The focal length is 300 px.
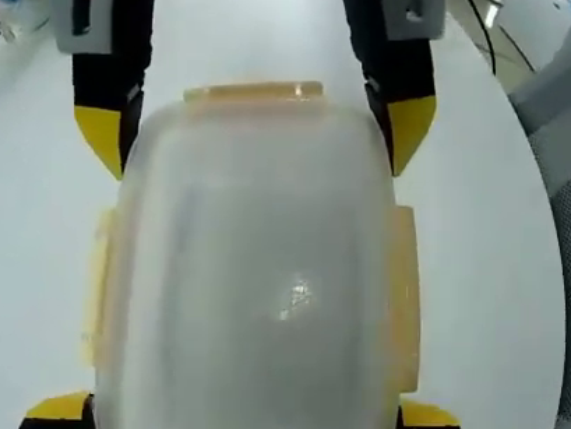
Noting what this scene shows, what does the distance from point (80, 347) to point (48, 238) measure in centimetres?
9.8

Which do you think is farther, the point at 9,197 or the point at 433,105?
the point at 9,197

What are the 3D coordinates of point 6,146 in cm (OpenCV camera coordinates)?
(-34.7, -11.0, 24.5)

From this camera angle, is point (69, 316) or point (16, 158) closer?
point (69, 316)

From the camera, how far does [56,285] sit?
0.17 meters

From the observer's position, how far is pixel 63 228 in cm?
18.8

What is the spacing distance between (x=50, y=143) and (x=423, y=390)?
1.248 ft

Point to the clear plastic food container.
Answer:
[250, 295]

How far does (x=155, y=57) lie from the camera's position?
0.857 feet

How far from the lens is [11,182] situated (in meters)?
0.22

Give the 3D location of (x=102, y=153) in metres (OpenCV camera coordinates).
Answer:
(-0.073, -0.028, 0.103)

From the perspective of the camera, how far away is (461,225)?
0.17 metres

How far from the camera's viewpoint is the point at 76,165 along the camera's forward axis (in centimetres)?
21.2

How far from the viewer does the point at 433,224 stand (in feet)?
0.58

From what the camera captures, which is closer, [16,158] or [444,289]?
[444,289]

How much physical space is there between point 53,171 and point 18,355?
171 mm

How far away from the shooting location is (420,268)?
0.17 meters

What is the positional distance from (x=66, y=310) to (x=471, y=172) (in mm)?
316
